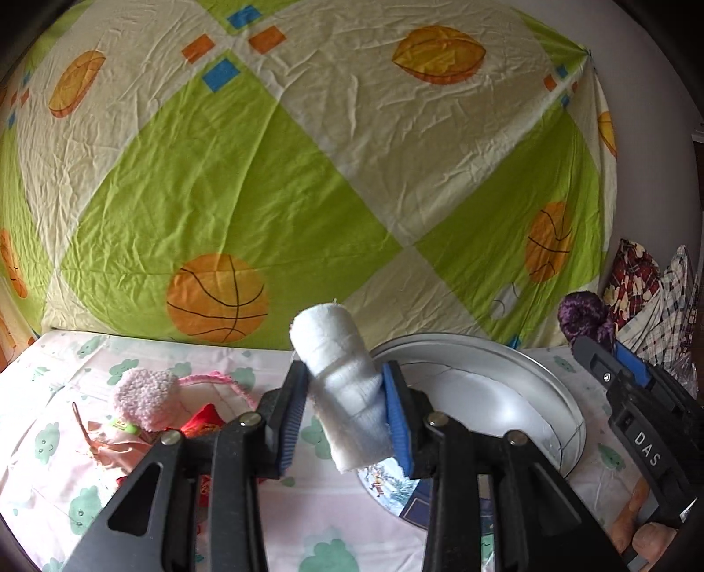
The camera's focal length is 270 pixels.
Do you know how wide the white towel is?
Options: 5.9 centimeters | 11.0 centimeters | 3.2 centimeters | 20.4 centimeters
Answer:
3.2 centimeters
